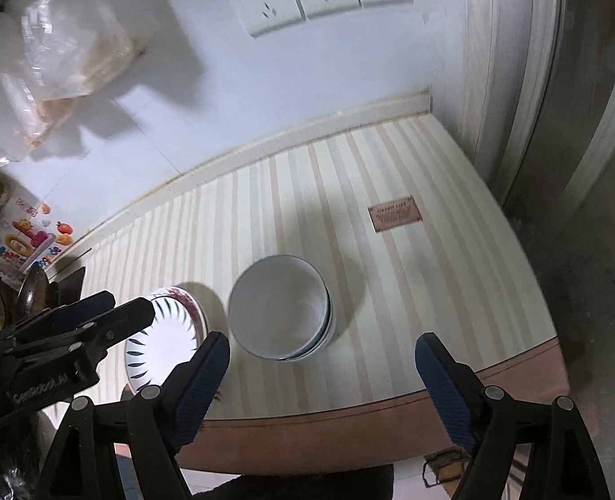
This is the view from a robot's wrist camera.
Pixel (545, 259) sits 36.1 centimetres from the camera.
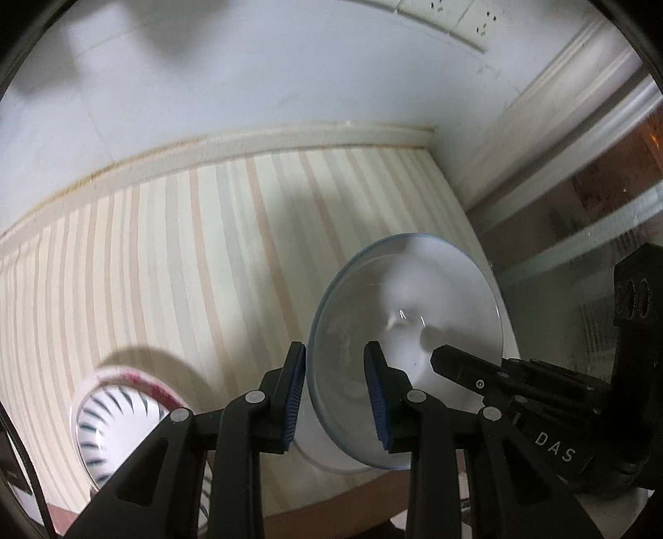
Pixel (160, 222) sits 27.7 centimetres from the camera.
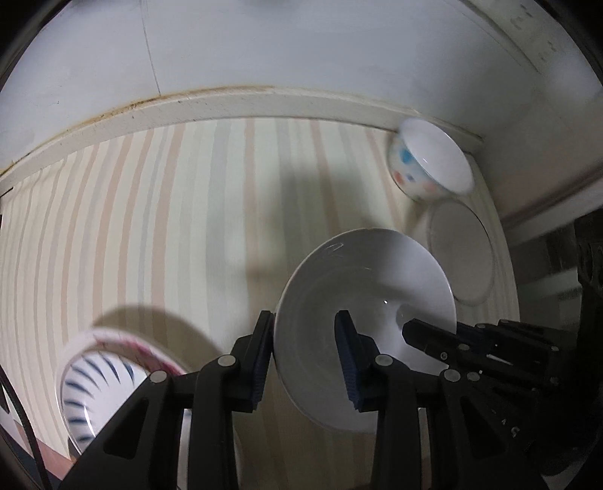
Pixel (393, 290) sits 14.3 centimetres from the camera.
